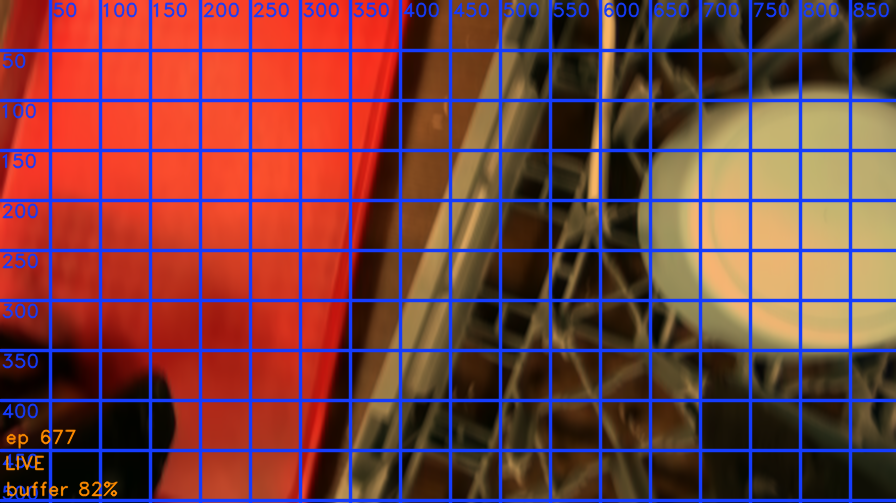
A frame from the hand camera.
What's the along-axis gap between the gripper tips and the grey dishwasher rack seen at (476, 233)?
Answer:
0.157 metres
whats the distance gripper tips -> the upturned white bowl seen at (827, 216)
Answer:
0.179 metres
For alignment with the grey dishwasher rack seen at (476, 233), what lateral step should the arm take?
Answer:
Right by 0.018 metres
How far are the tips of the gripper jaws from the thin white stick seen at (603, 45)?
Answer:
0.218 metres
